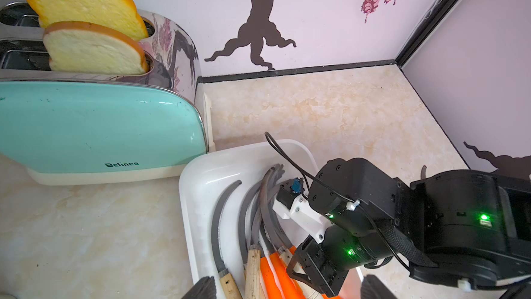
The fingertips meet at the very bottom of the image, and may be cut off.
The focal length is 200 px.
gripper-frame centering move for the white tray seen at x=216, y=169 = Left: 5.1 in, then down: 3.0 in.
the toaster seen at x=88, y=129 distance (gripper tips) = 11.8 in.
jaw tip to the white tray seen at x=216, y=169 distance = 12.5 in.
